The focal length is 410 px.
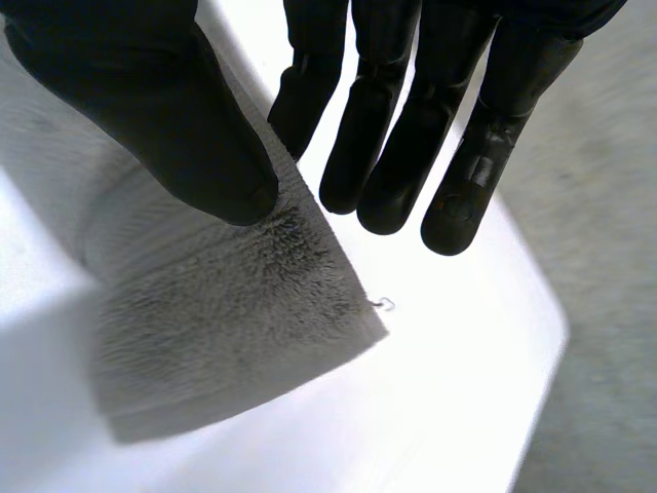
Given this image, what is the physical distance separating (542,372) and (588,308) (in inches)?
7.14

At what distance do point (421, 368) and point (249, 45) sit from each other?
0.378m

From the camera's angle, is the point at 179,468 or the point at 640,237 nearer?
the point at 179,468

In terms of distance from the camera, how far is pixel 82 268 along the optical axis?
252 mm

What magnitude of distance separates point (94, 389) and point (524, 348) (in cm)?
52.3

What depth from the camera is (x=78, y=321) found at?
24.0cm

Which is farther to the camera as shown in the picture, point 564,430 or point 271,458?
point 564,430

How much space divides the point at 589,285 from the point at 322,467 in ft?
1.848

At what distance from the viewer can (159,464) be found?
240 millimetres

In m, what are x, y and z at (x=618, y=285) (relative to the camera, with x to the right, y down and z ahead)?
(0.458, 0.065, 0.625)

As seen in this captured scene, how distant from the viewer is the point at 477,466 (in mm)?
407

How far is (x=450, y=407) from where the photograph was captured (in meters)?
0.414

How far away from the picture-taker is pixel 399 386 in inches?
14.99

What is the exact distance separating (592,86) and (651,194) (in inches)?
6.76

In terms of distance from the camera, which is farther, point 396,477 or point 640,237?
point 640,237

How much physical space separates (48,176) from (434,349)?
377 millimetres

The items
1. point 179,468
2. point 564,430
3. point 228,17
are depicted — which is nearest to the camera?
point 179,468

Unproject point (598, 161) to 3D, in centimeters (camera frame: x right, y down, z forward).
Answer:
(40.0, -11.9, 58.5)

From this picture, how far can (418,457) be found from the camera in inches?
14.28

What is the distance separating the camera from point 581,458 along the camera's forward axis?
763mm

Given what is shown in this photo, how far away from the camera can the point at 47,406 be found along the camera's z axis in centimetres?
21.7

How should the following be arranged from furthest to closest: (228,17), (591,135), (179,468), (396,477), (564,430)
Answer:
(564,430) → (591,135) → (228,17) → (396,477) → (179,468)

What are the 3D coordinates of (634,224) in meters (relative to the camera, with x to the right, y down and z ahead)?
(0.452, -0.027, 0.584)
